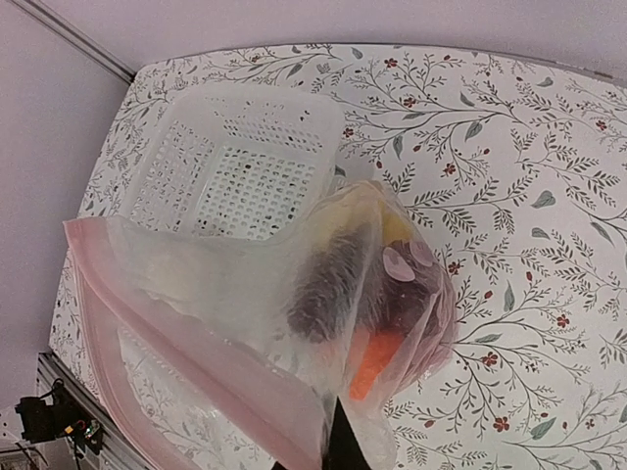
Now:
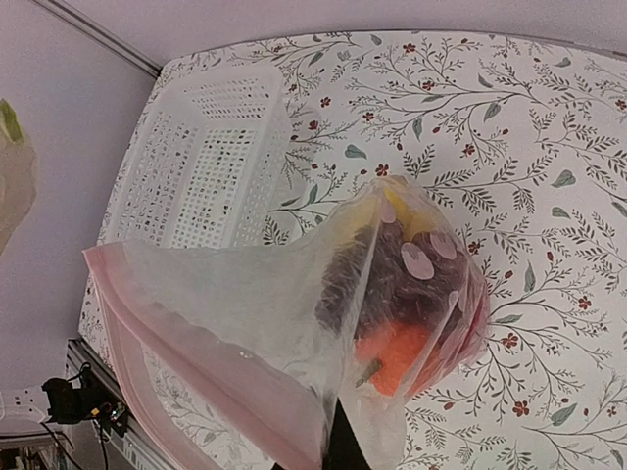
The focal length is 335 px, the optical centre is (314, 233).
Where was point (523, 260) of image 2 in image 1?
[503, 281]
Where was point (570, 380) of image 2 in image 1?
[549, 395]
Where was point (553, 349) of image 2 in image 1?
[532, 366]
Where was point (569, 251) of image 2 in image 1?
[548, 271]
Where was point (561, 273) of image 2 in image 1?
[540, 293]
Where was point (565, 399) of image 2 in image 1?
[545, 414]
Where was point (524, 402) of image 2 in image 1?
[504, 418]
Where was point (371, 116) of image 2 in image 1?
[351, 132]
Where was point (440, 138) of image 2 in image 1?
[420, 157]
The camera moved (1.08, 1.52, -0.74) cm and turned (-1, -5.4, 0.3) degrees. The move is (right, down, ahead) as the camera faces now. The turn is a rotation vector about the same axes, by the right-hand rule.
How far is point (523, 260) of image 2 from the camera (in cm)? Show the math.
Match in image 1: (503, 281)
Lens distortion: too large to triangulate
Depth ~ 29.9 cm
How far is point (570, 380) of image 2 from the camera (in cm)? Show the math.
Match in image 1: (549, 395)
Lens distortion: too large to triangulate
Depth ~ 24.8 cm
